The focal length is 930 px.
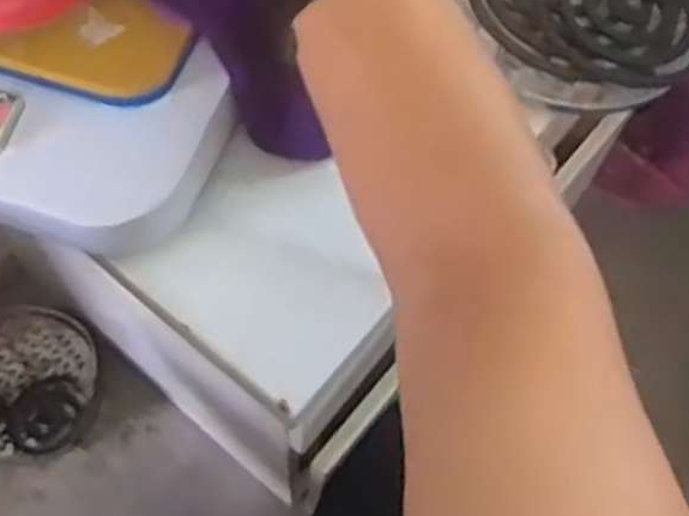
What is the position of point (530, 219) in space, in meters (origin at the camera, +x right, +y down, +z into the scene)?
(0.063, -0.014, 0.319)

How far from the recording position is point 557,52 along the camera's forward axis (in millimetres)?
506

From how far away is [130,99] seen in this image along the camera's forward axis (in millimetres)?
438

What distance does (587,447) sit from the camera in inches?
11.46

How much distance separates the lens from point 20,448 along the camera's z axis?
2.816 feet

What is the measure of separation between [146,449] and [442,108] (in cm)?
64.6

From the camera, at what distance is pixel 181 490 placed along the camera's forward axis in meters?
0.900

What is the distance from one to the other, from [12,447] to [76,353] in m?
0.101

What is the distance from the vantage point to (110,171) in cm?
43.3

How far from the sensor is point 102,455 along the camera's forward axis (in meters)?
0.892

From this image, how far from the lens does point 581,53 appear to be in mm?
505

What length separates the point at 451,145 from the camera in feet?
1.096

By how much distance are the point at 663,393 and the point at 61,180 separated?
27.58 inches

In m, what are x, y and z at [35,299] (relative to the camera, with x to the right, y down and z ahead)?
(-0.311, 0.041, 0.929)

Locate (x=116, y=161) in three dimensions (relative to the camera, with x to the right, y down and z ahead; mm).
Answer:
(-108, -46, 433)
